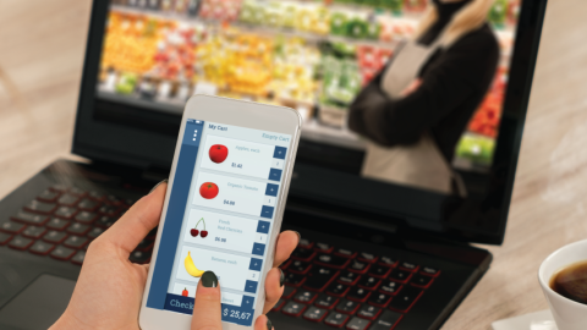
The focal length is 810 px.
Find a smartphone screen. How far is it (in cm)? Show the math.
Position in the image: (220, 216)
Edges: (191, 312), (242, 128)
Size in the image = sqrt((242 - 191)^2 + (312 - 128)^2) = 191 px
Actual size ≈ 10.4 cm
Distance from the camera = focal length * actual size / size in the image = 810 * 10.4 / 191 = 44.1 cm
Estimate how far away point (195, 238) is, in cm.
44.0
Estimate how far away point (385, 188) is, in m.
0.56
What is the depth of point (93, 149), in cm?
60.2
